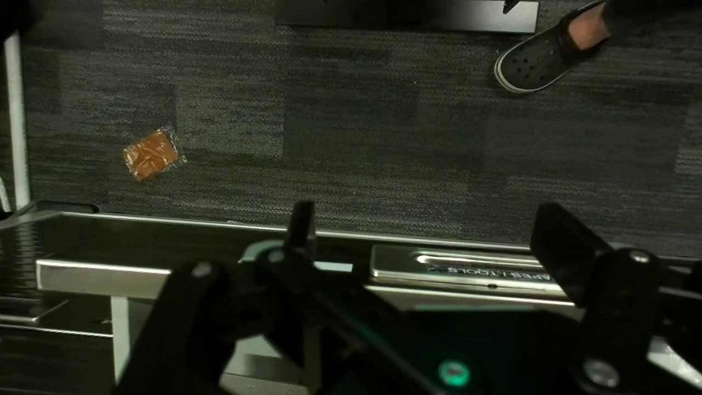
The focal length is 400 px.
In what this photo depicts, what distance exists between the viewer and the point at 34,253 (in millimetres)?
721

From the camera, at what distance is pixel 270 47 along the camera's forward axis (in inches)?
44.13

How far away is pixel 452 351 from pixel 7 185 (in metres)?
1.633

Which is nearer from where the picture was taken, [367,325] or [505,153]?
[367,325]

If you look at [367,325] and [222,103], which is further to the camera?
[222,103]

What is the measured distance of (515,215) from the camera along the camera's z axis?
110.7cm

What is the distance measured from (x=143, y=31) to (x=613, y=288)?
4.425 ft

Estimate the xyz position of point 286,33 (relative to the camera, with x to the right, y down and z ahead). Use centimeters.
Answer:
(-18.5, -45.8, 111.0)

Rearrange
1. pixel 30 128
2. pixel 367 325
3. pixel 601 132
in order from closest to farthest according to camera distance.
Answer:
pixel 367 325 < pixel 601 132 < pixel 30 128

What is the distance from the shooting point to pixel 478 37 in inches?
41.45

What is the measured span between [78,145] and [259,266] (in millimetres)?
1403

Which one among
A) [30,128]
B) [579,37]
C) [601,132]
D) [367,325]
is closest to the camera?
[367,325]

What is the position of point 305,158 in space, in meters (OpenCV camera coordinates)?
(-0.136, -0.117, 1.156)

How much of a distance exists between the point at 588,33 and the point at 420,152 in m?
0.466

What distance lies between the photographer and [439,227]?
1137mm

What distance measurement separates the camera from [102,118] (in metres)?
1.213

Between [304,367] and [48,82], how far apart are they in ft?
4.880

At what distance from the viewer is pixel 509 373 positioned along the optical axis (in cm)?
7.7

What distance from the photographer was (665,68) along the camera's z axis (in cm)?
101.7

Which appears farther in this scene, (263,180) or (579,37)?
(263,180)

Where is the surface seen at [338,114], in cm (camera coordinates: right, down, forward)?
(-4.1, -23.6, 112.7)

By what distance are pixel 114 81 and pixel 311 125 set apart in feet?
1.986

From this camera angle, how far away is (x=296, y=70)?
1.122 metres
